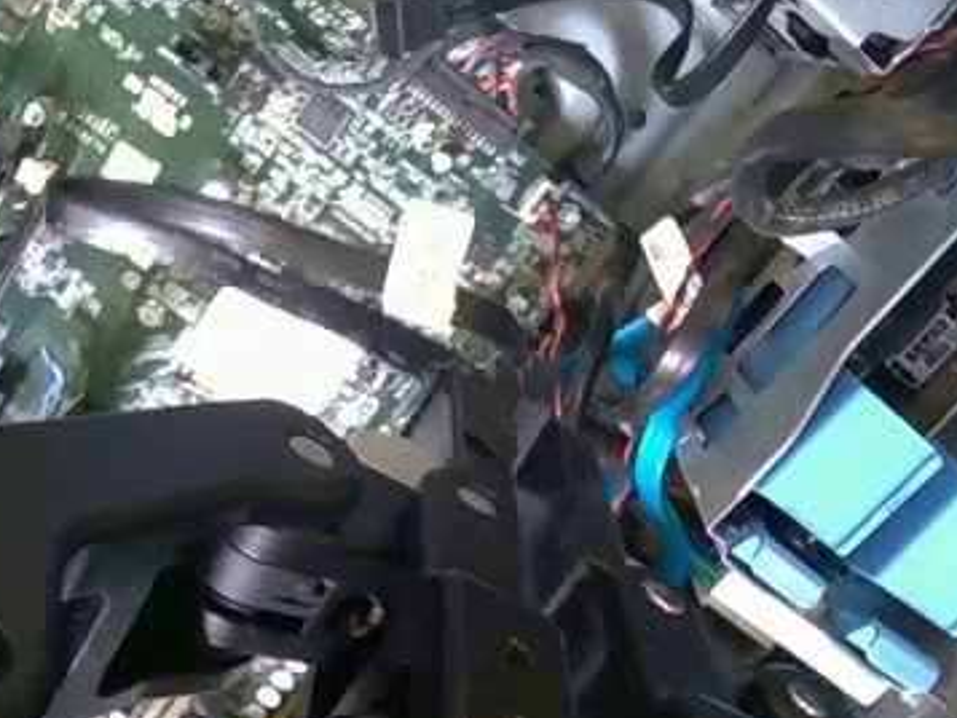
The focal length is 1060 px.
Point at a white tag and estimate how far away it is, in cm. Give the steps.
Position in the image: (422, 274)
Edges: (388, 260), (459, 275)
Size in pixels = sqrt((459 - 388)^2 + (275 - 260)^2) = 73 px
Physical size ≈ 1.3 cm
Distance from the camera = focal length * physical size / size in pixels = 1060 * 1.3 / 73 = 18.9 cm
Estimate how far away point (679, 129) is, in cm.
30.7
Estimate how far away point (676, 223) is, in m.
0.264
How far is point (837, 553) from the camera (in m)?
0.198
